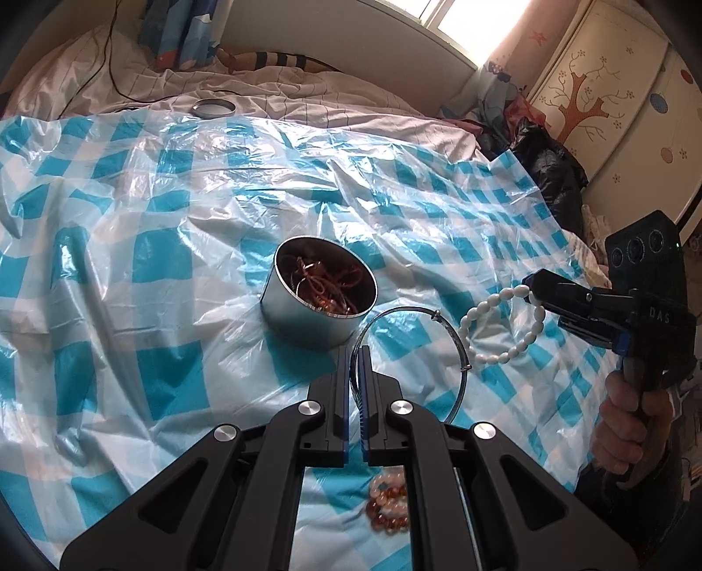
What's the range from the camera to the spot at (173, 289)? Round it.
Looks like 0.19 m.
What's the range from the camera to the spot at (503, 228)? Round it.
Looks like 0.60 m.
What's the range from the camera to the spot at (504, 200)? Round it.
Looks like 0.75 m.
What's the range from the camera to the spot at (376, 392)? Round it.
Looks like 0.09 m.
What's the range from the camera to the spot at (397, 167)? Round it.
Looks like 0.53 m.
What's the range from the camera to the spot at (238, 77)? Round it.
Looks like 0.55 m.
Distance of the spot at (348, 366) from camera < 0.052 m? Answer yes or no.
No.
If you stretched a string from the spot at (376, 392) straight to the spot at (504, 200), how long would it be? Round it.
Close to 0.89 m.
